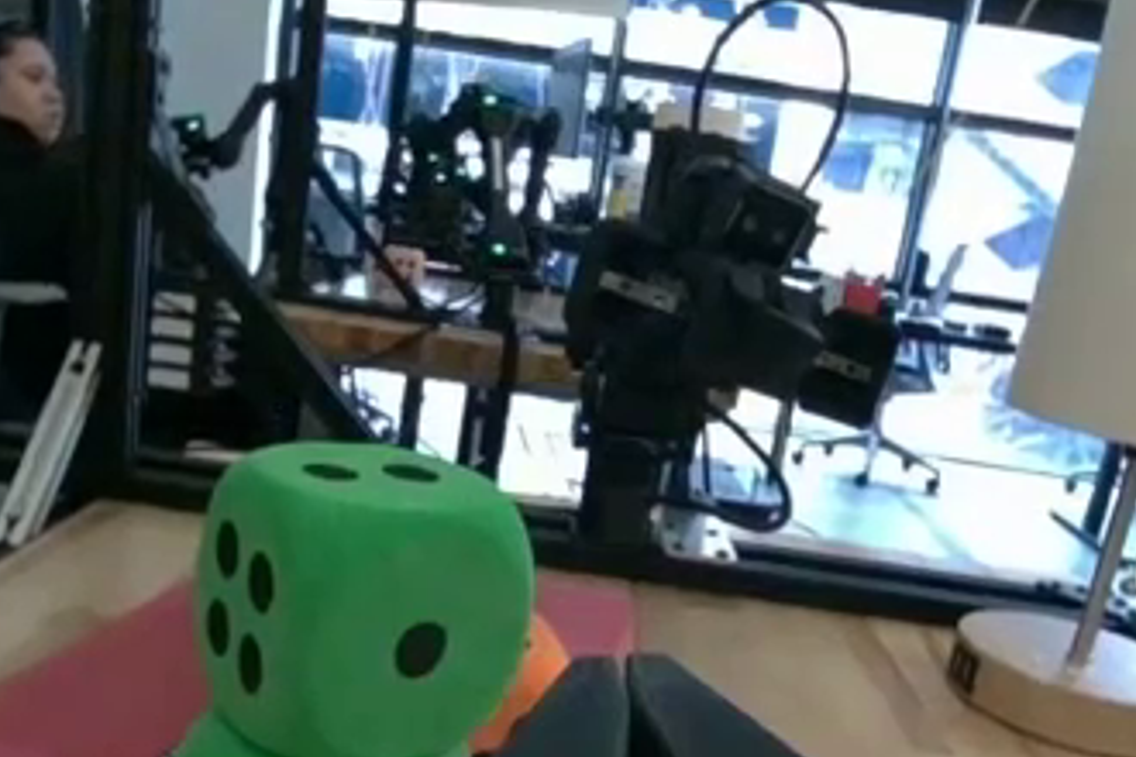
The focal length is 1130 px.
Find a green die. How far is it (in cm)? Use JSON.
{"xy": [363, 579], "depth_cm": 30.0}
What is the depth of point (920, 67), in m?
3.905
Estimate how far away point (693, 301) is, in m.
0.589
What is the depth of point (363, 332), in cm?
179.4
